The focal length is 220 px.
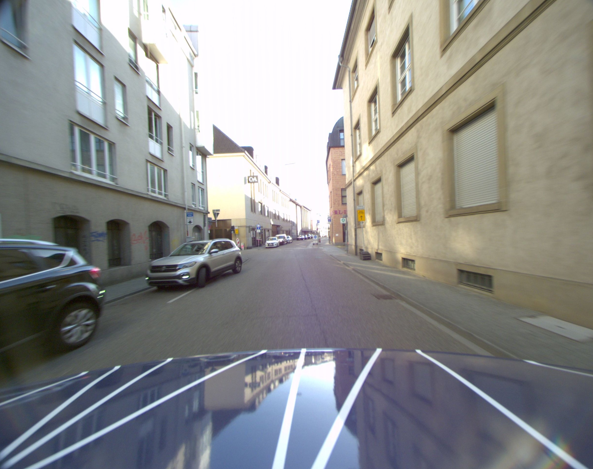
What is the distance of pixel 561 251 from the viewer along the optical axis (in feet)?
10.6

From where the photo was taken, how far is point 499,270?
423 cm

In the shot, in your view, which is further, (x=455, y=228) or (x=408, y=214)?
(x=408, y=214)

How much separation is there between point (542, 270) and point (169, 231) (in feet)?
45.0

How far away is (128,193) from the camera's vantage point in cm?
906

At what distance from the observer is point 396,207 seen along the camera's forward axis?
8526 mm

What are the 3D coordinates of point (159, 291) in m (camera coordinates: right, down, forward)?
(-4.46, 1.86, 7.43)

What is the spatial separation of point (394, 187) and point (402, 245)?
2.31m

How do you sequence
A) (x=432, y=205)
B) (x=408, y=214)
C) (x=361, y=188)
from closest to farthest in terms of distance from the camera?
(x=432, y=205) < (x=408, y=214) < (x=361, y=188)

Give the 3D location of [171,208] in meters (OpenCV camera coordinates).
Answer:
(-6.62, -1.39, 12.16)

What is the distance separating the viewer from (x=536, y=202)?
11.6ft

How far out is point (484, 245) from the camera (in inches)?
181

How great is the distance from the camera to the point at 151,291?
6.79 metres

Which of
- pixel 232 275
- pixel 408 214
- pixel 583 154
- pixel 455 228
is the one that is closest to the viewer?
pixel 583 154

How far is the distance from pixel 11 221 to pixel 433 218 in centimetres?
1058

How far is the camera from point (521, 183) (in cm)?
378

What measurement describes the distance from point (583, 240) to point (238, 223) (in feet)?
93.0

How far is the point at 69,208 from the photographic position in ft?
22.4

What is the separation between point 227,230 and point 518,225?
28487 mm

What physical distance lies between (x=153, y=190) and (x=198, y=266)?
6048 millimetres

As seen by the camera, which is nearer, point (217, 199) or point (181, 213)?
point (181, 213)

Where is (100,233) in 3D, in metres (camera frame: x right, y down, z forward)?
(-6.62, -0.04, 7.82)

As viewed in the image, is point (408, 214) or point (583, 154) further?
point (408, 214)
